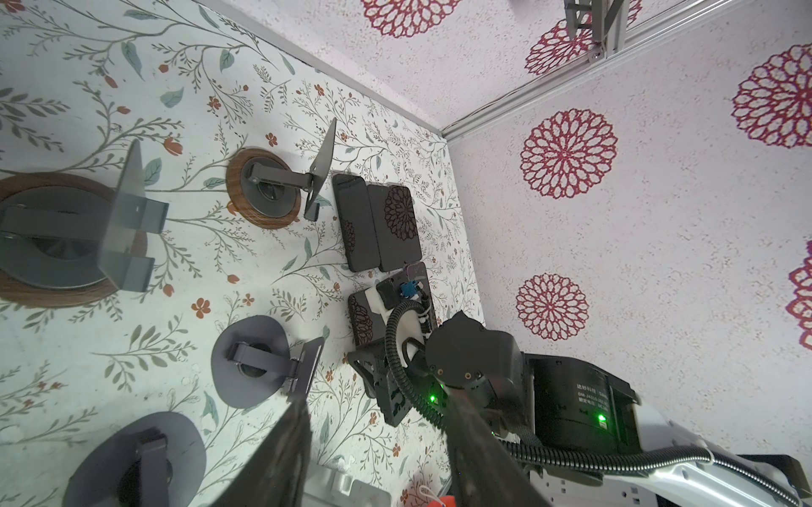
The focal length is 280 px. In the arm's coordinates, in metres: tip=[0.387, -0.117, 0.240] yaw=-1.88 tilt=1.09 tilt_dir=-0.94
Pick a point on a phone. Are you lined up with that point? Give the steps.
Phone: pixel (353, 208)
Going straight down, the gripper lands at: (170, 381)
Offset right in the picture ≈ 0.201 m
Offset up in the picture ≈ 0.227 m
Picture right, in the arm's axes = (cos(yaw), sin(yaw)) = (cos(-1.88), sin(-1.88)) = (-0.304, -0.953)
Picture up, in the arm's axes = (-sin(yaw), cos(yaw)) = (0.953, -0.304)
Move = offset right · picture right + offset up · picture up = 0.201 · (-0.304, -0.953) + 0.227 · (0.953, -0.304) = (0.155, -0.261) m
New position = tip + move = (0.387, -0.117) + (0.155, -0.261) = (0.542, -0.378) m
Distance to move = √(0.155² + (-0.261)²) = 0.304 m
Lined up (within 0.02 m)? 0.304 ≥ 0.02, so no
